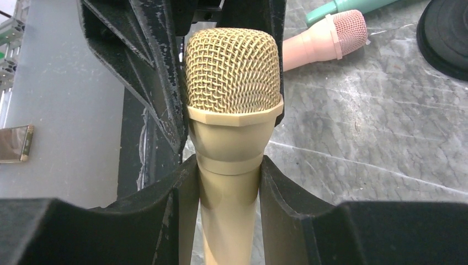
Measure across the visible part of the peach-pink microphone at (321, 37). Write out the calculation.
Physical size ≈ 4.2 cm
Edge pixels: (318, 21), (327, 60)
Size in the image = √((327 − 318)² + (60 − 21)²) = 40 px
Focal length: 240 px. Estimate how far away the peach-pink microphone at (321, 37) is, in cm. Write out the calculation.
Distance = focal length × physical size ÷ size in the image = 240 × 4.2 ÷ 40 = 25.2 cm
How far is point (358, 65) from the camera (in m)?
0.274
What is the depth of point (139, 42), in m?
0.102
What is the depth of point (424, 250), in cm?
2.9
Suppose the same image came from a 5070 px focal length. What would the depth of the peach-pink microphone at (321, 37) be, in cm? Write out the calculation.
Distance = focal length × physical size ÷ size in the image = 5070 × 4.2 ÷ 40 = 532.4 cm
